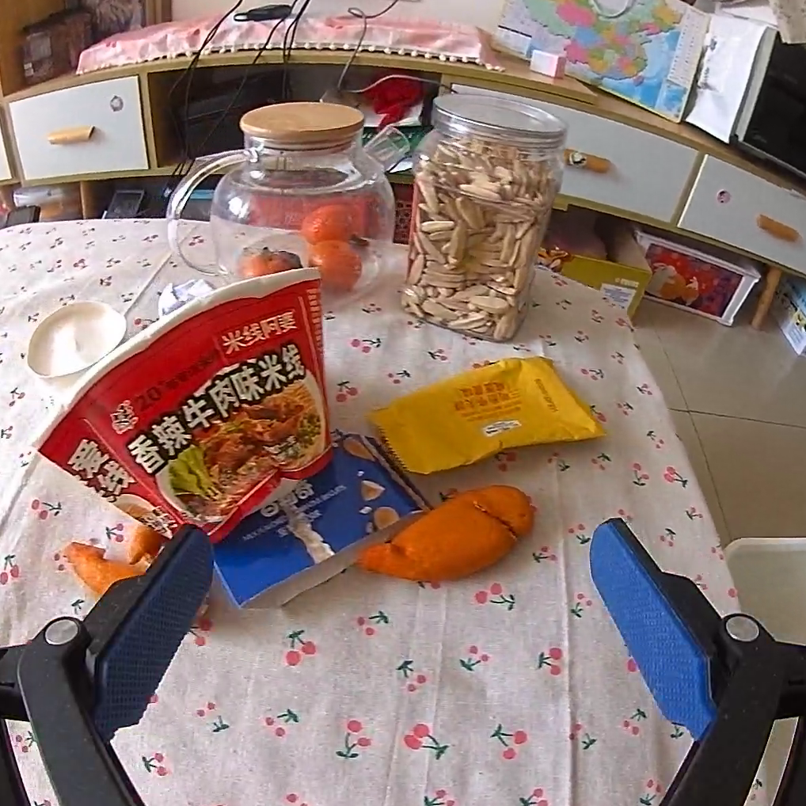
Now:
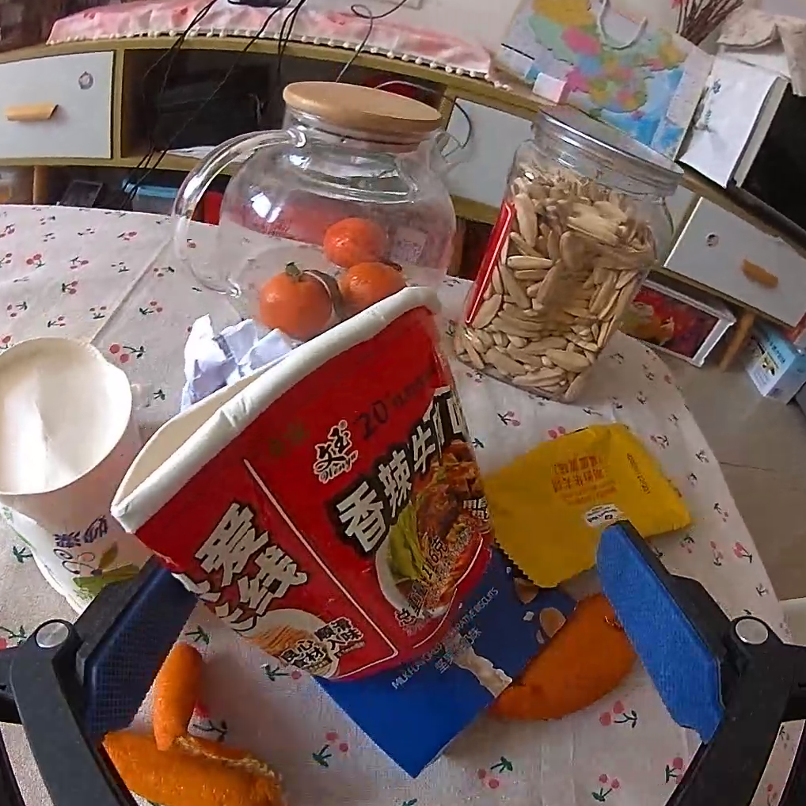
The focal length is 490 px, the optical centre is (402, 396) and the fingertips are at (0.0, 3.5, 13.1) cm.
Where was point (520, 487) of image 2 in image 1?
[422, 406]
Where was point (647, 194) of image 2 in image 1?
[544, 156]
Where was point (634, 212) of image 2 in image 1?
[538, 173]
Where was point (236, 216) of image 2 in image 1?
[221, 216]
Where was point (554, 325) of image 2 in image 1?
[475, 275]
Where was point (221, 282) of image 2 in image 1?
[218, 266]
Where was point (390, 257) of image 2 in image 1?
[354, 233]
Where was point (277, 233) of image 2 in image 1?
[258, 225]
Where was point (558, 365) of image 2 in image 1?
[482, 309]
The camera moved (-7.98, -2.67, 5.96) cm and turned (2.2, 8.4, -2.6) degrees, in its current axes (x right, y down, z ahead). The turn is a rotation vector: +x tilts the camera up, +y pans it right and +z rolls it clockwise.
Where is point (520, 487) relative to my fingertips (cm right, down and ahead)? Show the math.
In image 1: (422, 406)
Lens distortion: small
Without the rotation = (422, 406) rotated by (-2.2, -8.4, 2.6) degrees = (349, 424)
Parallax in x = 349 - 520 = -171 px
Pixels from centre = 349 - 402 = -53 px
Depth = (focal length * move right - pixels from centre * move ahead) / parallax = (490 * (-7.98) - (-53) * 5.96) / (-171) = (-3910.2 - (-315.88)) / (-171) = -3594.32 / (-171) = 21.0 cm
Right of the camera: about 5.2 cm
Down from the camera: about 4.0 cm
From the fingertips = (right, down, depth) - fingertips = (5.2, 4.0, 21.0) - (0.0, 3.5, 13.1) = (5.2, 0.5, 7.9) cm
Would closing now pinch that exact spot? no
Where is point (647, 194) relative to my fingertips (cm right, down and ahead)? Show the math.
In image 1: (544, 156)
Lens distortion: too large to triangulate
Estimated depth: about 20.7 cm
Right of the camera: about 12.2 cm
Down from the camera: about -10.1 cm
From the fingertips = (right, down, depth) - fingertips = (12.2, -10.1, 20.7) - (0.0, 3.5, 13.1) = (12.2, -13.6, 7.6) cm
Would closing now pinch that exact spot? no
